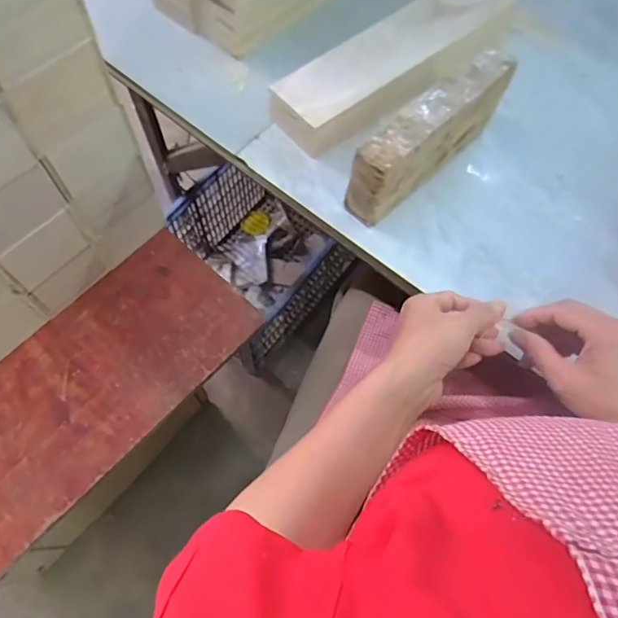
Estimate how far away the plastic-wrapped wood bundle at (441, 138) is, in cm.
52.8
